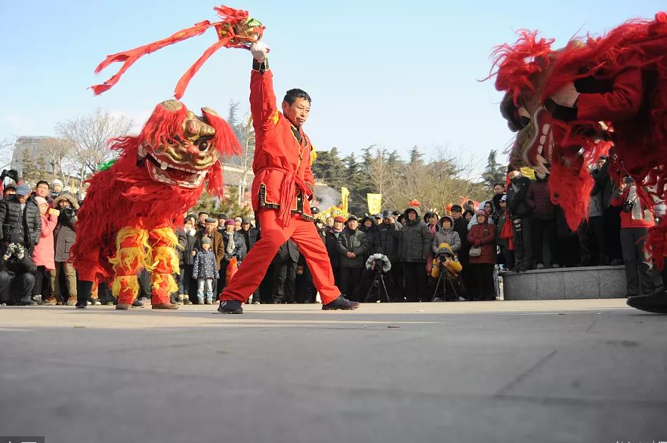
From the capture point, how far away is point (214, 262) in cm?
1253

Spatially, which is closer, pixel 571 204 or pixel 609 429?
pixel 609 429

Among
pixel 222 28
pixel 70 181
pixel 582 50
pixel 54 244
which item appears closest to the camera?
pixel 582 50

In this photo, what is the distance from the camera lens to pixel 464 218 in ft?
45.2

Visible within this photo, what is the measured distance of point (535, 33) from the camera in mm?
4789

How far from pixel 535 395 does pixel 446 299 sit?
37.0 ft

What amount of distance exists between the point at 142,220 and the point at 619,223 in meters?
7.33

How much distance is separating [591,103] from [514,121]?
0.72 metres

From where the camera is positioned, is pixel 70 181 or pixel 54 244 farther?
pixel 70 181

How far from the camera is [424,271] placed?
13362mm

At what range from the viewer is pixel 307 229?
6152 mm

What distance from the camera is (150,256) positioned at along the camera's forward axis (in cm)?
711

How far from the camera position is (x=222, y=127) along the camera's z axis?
6.93 metres

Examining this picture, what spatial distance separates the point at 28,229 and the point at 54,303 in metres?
1.62

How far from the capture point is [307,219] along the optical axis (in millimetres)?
6154

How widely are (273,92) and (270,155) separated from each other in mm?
536

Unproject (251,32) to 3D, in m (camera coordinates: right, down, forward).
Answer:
(-0.67, -1.56, 5.60)

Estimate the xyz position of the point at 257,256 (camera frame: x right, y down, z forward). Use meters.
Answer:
(-0.62, 0.29, 5.66)

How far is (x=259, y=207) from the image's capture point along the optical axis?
19.0 feet

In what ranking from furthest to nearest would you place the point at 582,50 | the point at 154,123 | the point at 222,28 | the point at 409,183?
the point at 409,183 > the point at 154,123 > the point at 222,28 > the point at 582,50

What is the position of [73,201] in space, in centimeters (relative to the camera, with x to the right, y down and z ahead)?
(-425, -33, 1116)

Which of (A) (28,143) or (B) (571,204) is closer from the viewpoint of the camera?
(B) (571,204)

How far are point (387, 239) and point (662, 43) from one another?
31.6ft
